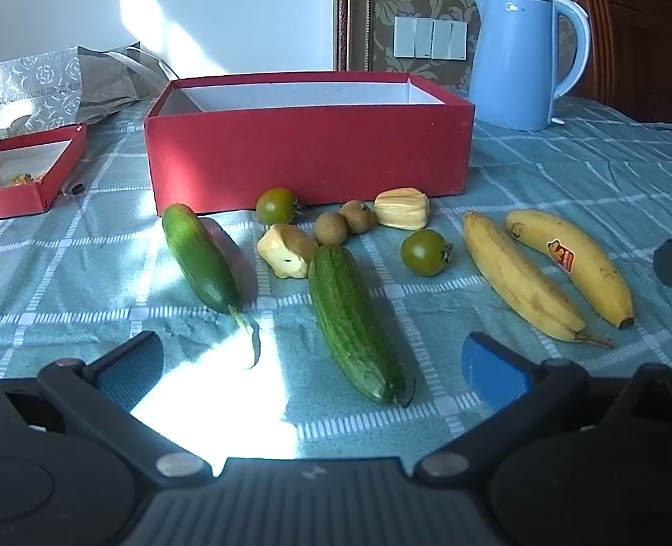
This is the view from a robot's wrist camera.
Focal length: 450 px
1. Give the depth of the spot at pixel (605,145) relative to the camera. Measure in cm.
64 centimeters.
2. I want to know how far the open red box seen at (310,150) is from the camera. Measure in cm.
39 centimeters.
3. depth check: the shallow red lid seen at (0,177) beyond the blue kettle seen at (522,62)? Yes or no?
No.
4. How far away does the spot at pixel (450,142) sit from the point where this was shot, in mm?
414 millimeters.
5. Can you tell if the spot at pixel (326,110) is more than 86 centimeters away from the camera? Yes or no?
No.
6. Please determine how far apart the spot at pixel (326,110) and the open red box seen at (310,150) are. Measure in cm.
4 centimeters.
